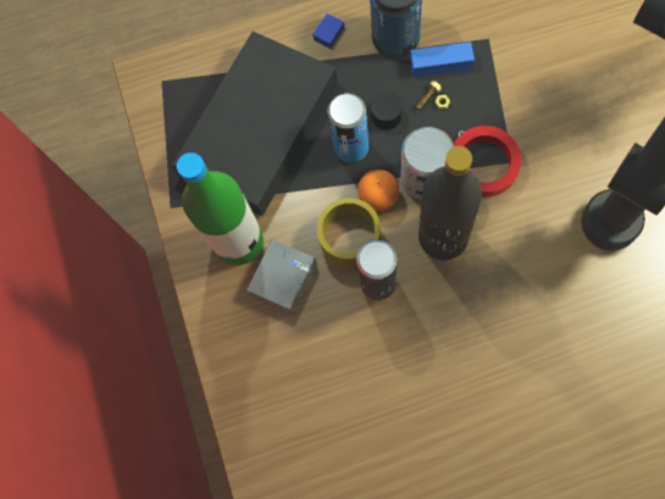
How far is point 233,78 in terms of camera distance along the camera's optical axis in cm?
125.9

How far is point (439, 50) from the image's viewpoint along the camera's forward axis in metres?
1.270

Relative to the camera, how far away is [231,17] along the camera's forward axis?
237.2 cm

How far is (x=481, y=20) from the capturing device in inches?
51.82

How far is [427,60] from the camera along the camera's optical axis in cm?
126.6

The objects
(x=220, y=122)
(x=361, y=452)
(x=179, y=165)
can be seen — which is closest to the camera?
(x=179, y=165)

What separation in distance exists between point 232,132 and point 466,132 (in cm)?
35.1

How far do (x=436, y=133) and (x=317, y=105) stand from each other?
20.7 centimetres

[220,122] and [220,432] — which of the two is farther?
[220,122]

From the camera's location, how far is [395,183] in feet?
3.941

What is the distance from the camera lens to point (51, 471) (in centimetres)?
111.4

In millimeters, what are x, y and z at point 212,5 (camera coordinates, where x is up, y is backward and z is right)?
(700, -2388, -342)

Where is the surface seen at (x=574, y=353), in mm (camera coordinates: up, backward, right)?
(-148, -1157, 345)

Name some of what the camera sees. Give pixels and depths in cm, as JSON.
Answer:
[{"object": "bottle", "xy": [220, 212], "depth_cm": 103.6}, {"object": "can", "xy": [422, 157], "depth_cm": 113.8}]

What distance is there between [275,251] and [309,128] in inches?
8.10

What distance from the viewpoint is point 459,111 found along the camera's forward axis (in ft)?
4.178

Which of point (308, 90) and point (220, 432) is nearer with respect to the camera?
point (220, 432)

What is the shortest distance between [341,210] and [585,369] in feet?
1.378
